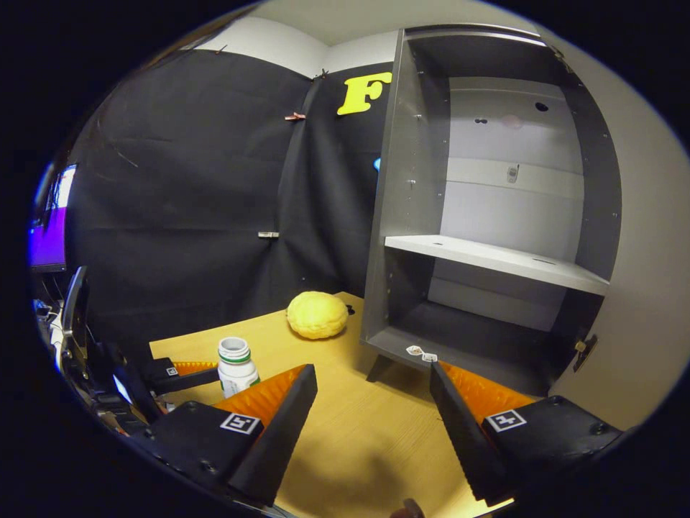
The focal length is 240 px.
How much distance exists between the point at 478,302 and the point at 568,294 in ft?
0.767

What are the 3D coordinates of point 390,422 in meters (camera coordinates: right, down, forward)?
(0.068, 0.317, 0.295)

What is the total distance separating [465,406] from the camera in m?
0.076

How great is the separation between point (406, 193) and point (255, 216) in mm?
793

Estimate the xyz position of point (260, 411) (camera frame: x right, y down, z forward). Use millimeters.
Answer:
(-43, 81, 82)

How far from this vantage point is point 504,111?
1.240 feet

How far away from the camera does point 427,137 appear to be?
0.393m

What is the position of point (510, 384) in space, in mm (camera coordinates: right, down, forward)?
(246, 219, 234)

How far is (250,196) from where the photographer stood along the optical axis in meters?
0.938

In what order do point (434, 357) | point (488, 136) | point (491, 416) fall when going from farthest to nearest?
point (488, 136)
point (434, 357)
point (491, 416)

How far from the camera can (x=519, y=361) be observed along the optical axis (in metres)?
0.285

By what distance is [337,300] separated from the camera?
62.2 cm

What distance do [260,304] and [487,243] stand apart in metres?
0.978

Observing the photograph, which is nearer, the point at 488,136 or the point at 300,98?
the point at 488,136

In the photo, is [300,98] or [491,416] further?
[300,98]

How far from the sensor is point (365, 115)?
81.0cm

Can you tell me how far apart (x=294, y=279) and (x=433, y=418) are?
0.908 metres

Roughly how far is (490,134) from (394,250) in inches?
17.32

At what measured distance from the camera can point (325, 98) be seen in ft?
3.064

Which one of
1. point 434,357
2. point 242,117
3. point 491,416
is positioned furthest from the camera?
point 242,117

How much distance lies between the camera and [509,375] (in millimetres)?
255

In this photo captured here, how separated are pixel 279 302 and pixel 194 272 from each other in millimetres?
450

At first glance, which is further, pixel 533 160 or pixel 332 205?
pixel 332 205
